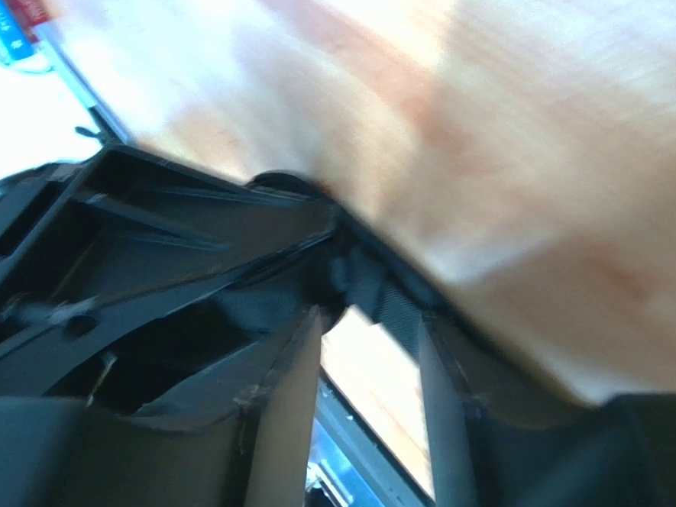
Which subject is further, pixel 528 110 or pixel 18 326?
pixel 18 326

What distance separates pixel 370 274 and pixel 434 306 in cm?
2.9

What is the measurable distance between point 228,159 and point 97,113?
0.400 metres

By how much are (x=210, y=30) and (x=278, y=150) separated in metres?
0.049

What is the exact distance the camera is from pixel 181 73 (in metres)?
0.243

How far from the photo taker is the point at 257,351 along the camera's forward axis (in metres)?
0.106

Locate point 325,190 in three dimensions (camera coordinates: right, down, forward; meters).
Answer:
(-0.004, -0.022, 0.174)

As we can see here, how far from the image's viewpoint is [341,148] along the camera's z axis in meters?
0.147

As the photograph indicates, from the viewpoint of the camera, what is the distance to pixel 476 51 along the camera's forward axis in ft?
0.281

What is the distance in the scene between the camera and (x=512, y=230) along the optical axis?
10.3 centimetres

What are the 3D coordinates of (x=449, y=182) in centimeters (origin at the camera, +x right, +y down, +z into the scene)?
(2.6, -1.6, 11.3)

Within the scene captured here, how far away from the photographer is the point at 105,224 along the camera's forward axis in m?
0.164

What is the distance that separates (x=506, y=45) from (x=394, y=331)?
0.114 m

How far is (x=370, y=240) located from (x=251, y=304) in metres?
0.048

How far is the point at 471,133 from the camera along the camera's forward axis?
9.8 cm

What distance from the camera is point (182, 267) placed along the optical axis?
0.153m

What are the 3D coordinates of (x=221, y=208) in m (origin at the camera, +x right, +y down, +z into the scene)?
(-0.038, -0.015, 0.167)

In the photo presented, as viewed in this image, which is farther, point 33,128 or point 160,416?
point 33,128

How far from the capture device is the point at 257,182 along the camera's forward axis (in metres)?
0.182

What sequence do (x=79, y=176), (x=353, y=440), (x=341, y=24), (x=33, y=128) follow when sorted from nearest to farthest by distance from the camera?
(x=341, y=24), (x=79, y=176), (x=353, y=440), (x=33, y=128)

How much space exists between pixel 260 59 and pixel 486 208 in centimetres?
9.5

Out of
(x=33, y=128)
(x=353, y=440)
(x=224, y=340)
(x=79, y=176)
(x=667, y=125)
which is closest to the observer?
(x=667, y=125)

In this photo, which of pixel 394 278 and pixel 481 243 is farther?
pixel 394 278
